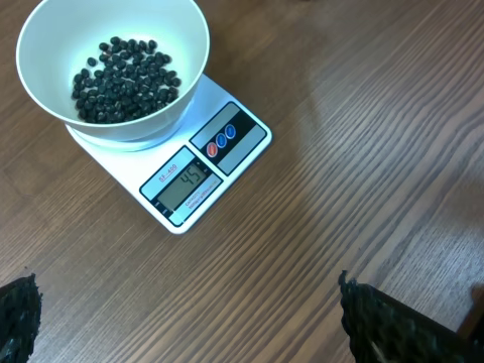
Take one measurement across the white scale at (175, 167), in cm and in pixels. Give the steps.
Physical size ≈ 14.9 cm
Edges: (122, 184), (217, 86)
Apparent size = √((217 - 122)² + (184 - 86)²) = 136 px
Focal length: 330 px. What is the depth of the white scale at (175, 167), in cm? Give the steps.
Distance = focal length · physical size / apparent size = 330 · 14.9 / 136 = 36.2 cm
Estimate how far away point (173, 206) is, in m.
0.324
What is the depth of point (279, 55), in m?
0.404
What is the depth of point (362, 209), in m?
0.344
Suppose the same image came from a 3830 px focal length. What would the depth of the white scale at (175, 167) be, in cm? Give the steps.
Distance = focal length · physical size / apparent size = 3830 · 14.9 / 136 = 419.6 cm
